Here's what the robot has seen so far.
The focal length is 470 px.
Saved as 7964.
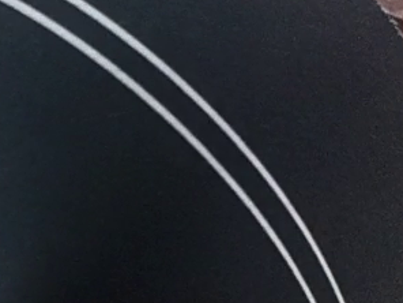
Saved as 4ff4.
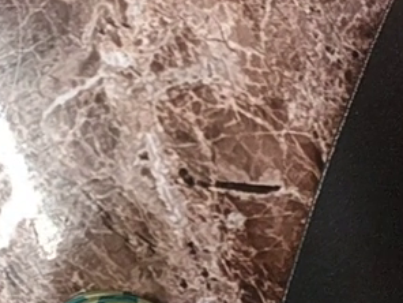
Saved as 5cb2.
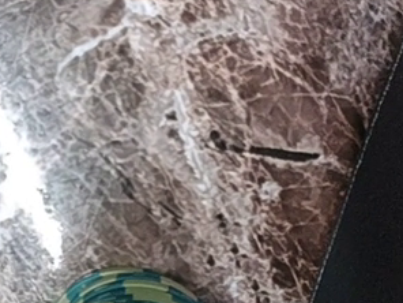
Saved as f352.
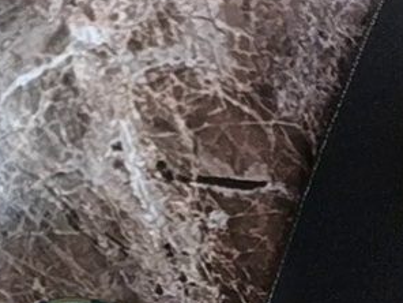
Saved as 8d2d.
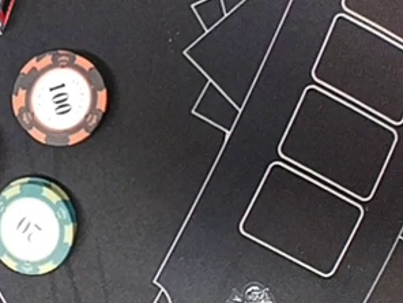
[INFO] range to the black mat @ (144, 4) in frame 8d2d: 8in.
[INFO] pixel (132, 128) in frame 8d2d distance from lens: 8in.
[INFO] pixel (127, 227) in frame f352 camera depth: 4in.
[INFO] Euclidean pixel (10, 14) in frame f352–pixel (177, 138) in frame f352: 2in.
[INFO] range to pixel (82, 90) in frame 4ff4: 5in.
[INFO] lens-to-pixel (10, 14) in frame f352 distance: 4in.
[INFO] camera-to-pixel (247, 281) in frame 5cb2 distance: 4in.
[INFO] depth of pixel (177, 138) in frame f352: 4in.
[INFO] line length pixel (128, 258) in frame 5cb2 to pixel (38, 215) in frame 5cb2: 1in.
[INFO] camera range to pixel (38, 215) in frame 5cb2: 4in.
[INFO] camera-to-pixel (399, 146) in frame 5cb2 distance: 4in.
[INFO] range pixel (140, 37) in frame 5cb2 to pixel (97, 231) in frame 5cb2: 2in.
